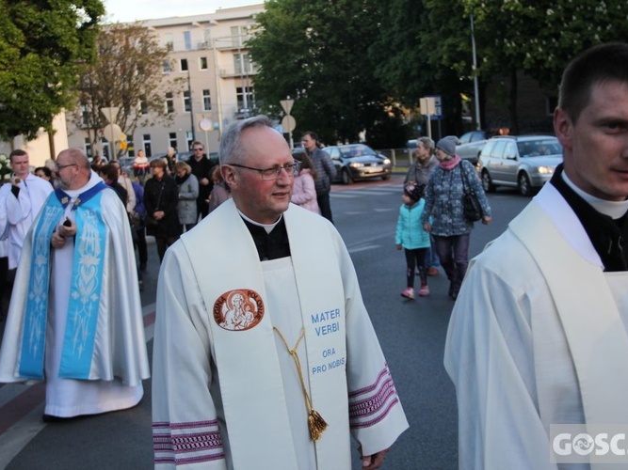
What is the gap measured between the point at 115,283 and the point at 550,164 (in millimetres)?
16850

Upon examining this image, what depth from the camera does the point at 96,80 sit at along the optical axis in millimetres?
46610

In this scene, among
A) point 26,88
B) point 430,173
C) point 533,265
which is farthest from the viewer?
point 26,88

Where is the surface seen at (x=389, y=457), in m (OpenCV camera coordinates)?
(0.46, 1.36, 4.94)

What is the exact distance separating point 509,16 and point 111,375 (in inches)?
1216

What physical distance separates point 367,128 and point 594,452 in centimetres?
5274

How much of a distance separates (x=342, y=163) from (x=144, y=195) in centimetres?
2124

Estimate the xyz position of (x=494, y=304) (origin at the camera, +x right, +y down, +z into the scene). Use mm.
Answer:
(446, 171, 1992)

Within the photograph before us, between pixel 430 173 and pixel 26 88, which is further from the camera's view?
pixel 26 88

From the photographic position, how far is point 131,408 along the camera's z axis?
6.45 m

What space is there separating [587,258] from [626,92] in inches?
16.7

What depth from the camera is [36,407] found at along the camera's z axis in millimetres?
6725

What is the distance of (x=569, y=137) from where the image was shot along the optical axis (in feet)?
6.88

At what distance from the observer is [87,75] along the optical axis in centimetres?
4633

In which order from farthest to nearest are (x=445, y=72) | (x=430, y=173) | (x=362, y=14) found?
(x=362, y=14)
(x=445, y=72)
(x=430, y=173)

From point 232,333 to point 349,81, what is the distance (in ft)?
165

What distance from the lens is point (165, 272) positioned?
3038 millimetres

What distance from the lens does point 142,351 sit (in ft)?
20.9

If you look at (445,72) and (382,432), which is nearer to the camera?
(382,432)

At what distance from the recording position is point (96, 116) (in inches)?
1849

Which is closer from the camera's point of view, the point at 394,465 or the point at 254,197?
the point at 254,197

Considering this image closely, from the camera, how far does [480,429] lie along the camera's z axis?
1.97 m

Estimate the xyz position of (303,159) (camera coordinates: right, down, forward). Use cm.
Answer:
(-14, -103, 1101)
